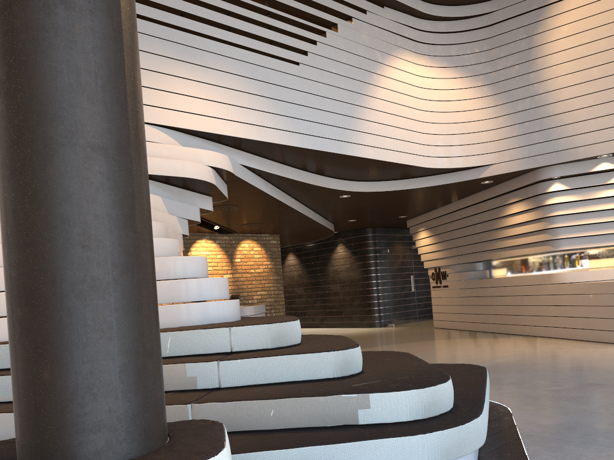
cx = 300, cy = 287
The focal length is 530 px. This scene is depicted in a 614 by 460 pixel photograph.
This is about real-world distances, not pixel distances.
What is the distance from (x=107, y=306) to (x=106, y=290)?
4 cm

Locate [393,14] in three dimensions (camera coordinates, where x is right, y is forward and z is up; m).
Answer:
(1.38, 7.90, 4.07)

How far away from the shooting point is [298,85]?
6.57m

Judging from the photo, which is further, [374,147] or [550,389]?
[374,147]

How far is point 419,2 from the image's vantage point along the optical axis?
26.3ft

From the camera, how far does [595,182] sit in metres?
7.92

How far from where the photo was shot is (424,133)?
8261mm

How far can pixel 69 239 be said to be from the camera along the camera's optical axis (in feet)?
4.11

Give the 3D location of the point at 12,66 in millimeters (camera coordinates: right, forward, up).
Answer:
(-688, 1261, 527)

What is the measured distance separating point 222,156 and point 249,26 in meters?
1.62

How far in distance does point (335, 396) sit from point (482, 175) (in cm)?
675

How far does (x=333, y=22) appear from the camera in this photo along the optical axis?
7.12 metres

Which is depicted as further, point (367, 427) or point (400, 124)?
point (400, 124)

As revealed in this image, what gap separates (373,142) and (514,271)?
14.6 ft

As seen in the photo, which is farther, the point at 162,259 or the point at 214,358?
the point at 162,259

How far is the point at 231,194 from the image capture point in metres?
7.38

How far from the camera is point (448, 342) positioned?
9363 millimetres

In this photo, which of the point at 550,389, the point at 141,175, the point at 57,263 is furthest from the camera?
the point at 550,389

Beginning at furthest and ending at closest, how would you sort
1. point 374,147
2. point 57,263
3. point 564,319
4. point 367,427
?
point 564,319 > point 374,147 > point 367,427 > point 57,263

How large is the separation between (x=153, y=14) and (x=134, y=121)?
4.70 meters

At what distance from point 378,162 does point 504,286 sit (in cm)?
449

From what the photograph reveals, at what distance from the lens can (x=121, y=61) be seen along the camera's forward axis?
1357 mm

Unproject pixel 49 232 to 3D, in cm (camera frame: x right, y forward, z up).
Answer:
(-59, 125, 13)
